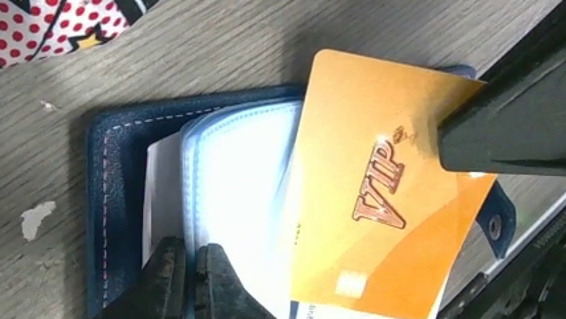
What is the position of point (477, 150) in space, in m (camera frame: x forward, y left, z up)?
(0.149, -0.047, 0.002)

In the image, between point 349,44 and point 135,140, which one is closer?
point 135,140

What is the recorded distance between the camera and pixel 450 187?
16.5 centimetres

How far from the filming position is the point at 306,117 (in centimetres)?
15.4

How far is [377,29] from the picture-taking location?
0.182 m

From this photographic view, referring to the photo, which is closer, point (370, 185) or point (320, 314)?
point (370, 185)

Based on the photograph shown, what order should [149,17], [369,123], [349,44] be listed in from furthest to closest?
[349,44], [369,123], [149,17]

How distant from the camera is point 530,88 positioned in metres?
0.134

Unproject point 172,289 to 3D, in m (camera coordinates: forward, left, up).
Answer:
(0.102, 0.020, -0.024)

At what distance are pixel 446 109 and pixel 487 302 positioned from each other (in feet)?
0.705

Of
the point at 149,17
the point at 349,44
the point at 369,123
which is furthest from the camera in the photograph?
the point at 349,44

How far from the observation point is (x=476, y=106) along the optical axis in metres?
0.142

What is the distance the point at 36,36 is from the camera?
0.329 ft

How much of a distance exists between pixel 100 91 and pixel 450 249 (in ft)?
0.365

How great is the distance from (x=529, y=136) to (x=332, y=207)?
53mm

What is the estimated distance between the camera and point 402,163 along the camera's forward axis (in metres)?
0.161

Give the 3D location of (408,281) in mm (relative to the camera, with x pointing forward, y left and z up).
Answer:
(181, -38, -37)

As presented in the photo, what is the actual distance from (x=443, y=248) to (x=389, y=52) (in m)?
0.063

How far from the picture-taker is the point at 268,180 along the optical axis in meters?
0.160

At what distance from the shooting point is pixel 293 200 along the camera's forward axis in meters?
0.167

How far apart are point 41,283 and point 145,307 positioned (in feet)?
0.177

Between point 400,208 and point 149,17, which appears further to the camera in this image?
point 400,208

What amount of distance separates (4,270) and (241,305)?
2.50 inches
